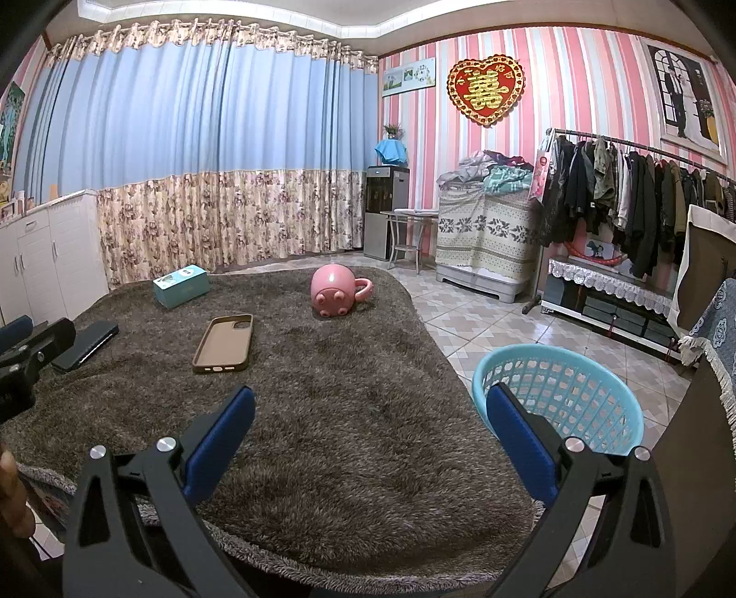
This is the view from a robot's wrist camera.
In the real scene, the light blue plastic basket at x=559, y=396 and the low shelf at x=612, y=299 are separated by 1.7 metres, point to point.
In camera coordinates, the low shelf at x=612, y=299 has a depth of 1.4 metres.
Measured point to point, the surface at x=392, y=267 and the surface at x=307, y=149 are 1.5 metres apart.
